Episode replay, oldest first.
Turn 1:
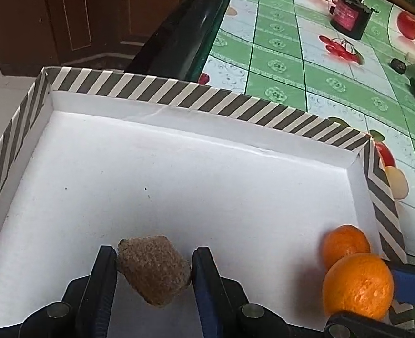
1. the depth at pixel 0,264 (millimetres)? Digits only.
112
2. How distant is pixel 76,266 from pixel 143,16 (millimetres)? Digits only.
1304
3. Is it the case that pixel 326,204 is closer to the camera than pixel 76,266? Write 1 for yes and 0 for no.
0
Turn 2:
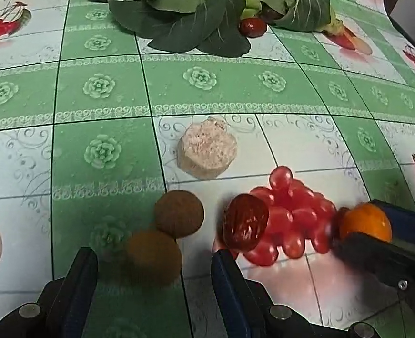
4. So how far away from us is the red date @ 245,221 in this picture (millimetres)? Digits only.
131
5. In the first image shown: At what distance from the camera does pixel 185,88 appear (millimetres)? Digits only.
166
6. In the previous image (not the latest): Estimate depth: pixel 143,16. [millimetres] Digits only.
1181
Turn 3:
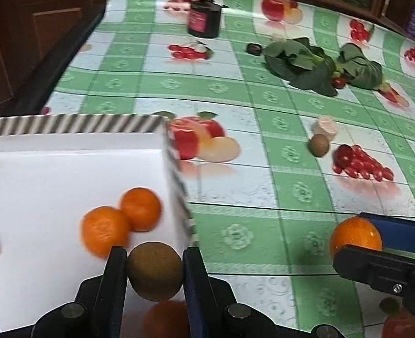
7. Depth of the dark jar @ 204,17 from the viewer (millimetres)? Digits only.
441
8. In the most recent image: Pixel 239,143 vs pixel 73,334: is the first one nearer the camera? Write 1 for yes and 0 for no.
0
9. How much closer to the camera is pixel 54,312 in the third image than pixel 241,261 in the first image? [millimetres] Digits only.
81
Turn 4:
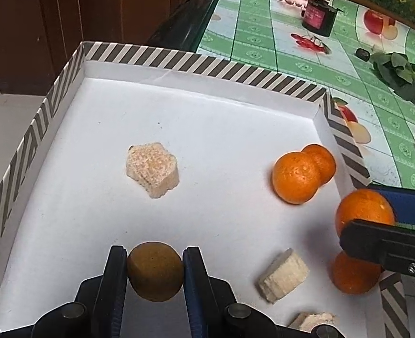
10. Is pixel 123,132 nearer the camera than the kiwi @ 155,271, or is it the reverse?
kiwi @ 155,271
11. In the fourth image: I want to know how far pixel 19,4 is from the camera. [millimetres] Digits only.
968
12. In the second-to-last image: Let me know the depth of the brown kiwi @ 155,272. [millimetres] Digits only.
105
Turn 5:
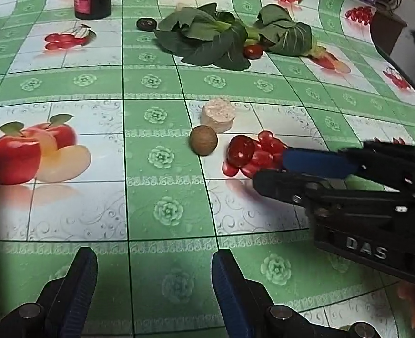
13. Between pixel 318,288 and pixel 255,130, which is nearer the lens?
pixel 318,288
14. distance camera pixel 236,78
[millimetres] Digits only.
318
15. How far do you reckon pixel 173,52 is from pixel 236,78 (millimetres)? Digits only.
80
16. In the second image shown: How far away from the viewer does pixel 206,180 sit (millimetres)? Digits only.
155
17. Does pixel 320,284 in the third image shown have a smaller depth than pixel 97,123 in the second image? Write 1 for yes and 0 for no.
0
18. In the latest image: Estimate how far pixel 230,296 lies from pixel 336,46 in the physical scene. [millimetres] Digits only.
538
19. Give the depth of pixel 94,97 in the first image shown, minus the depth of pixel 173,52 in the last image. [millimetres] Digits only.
-159
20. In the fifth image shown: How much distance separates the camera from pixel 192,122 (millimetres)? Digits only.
258
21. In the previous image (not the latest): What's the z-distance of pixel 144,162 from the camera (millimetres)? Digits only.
169
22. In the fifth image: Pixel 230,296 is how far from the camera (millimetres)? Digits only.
92
